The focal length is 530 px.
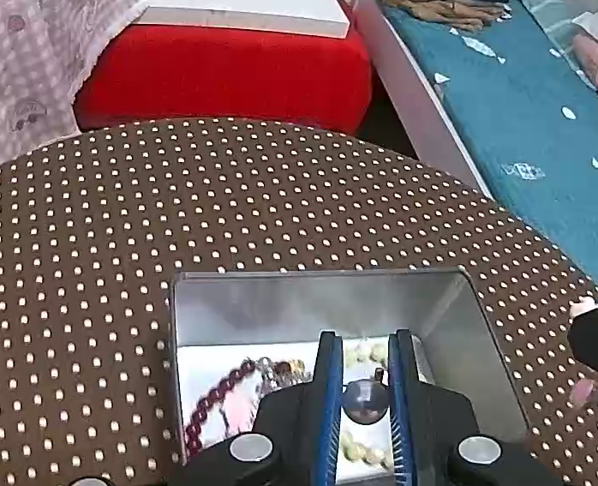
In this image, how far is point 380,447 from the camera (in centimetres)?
25.5

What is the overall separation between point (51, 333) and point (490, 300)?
274mm

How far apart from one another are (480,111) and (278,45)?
1.660ft

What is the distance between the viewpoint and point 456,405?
3.58 inches

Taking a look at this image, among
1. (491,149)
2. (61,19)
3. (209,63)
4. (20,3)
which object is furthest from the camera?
(209,63)

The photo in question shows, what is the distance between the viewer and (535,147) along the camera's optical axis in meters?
1.012

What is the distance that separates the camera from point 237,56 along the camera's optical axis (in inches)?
47.55

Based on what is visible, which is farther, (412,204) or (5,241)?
(412,204)

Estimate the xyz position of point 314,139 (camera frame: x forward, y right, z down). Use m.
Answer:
(0.408, 0.012, -0.081)

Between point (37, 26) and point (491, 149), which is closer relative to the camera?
point (37, 26)

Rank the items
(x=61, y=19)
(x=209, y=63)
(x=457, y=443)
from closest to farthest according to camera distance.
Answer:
(x=457, y=443), (x=61, y=19), (x=209, y=63)

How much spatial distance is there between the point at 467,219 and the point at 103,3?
0.983m

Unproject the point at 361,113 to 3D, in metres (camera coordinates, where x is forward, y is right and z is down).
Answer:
(1.453, 0.174, -0.363)

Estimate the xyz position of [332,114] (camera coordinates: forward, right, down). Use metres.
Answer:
(1.423, 0.089, -0.352)

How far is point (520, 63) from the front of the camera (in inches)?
50.04

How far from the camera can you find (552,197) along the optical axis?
91.4 centimetres

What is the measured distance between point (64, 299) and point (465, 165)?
0.863 metres

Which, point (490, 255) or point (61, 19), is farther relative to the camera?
point (61, 19)

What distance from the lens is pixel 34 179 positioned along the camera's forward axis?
32.5 centimetres

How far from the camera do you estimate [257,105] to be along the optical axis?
4.380 ft

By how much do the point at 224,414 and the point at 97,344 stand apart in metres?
0.078

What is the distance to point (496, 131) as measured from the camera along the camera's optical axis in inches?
40.03

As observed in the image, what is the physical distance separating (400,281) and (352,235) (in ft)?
0.331
